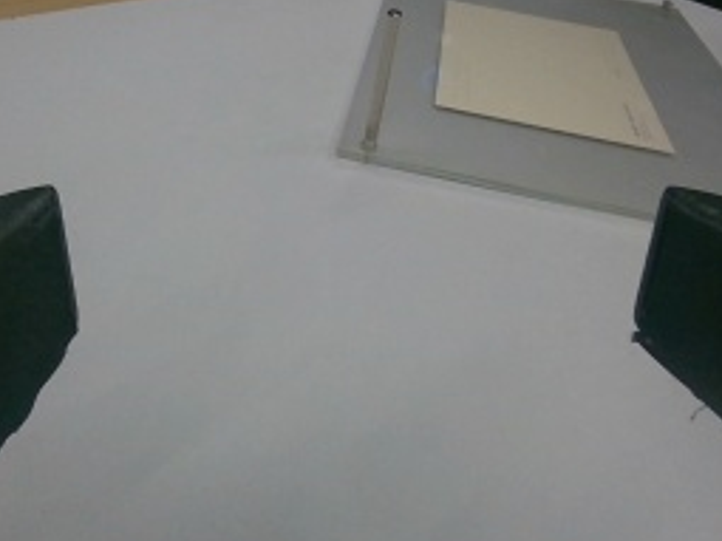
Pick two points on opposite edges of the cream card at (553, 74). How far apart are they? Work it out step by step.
Real size ~ 13.3 cm
Opposite edges: (442, 53), (645, 92)
Size in the image = sqrt((645 - 442)**2 + (92 - 53)**2) = 207 px
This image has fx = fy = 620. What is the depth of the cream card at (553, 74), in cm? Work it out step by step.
Distance from the camera = focal length * real size / size in the image = 620 * 13.3 / 207 = 39.8 cm
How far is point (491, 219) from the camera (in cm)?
27.1
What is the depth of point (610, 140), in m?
0.337
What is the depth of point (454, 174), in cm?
29.0
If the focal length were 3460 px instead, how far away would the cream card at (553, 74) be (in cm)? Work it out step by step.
Distance from the camera = focal length * real size / size in the image = 3460 * 13.3 / 207 = 222.3 cm
